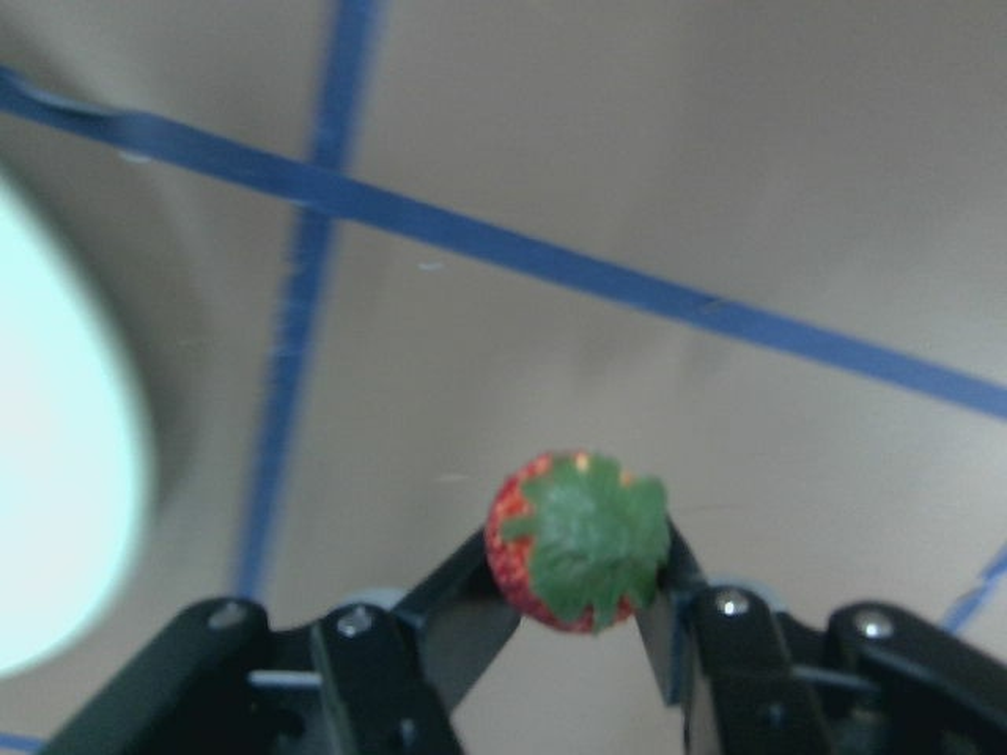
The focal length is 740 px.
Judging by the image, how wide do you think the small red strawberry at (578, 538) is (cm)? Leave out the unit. 3.1
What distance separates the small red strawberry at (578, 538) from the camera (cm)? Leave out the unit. 12.1
